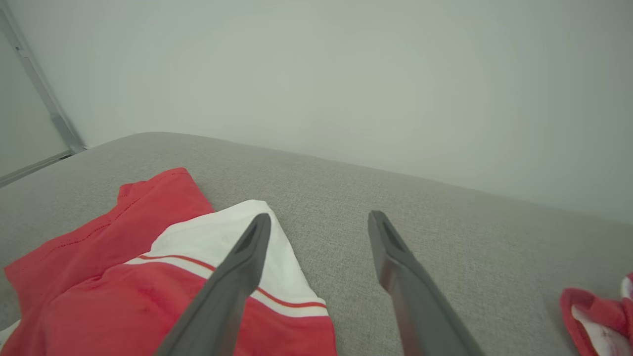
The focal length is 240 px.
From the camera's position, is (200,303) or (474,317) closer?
(200,303)

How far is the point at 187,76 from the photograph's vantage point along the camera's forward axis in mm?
655

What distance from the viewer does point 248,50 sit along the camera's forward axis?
1.780 ft

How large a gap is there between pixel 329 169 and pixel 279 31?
1.102ft

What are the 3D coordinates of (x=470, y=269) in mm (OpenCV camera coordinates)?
(141, 64, 221)

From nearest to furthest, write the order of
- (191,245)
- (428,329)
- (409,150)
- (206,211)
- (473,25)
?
(428,329), (191,245), (206,211), (473,25), (409,150)

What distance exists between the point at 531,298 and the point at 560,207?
0.360 m

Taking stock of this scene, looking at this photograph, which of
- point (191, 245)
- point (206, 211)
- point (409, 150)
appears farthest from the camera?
point (409, 150)

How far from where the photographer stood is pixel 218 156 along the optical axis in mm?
410

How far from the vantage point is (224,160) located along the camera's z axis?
396mm

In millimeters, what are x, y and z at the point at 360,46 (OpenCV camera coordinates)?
(82, -283, 449)

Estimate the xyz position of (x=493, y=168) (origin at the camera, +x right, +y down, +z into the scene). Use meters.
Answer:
(0.335, -0.057, 0.455)

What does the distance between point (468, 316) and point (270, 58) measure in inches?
22.56

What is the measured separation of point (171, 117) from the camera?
2.552 feet

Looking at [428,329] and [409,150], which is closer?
[428,329]

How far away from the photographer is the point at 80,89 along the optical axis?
0.915 metres

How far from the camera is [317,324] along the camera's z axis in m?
0.173

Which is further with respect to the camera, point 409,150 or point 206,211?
point 409,150

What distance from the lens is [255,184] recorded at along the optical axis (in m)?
0.332

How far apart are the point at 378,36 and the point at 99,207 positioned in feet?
1.640

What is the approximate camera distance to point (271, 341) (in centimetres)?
15.9

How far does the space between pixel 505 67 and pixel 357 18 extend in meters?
0.259

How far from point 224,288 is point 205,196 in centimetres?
26.8
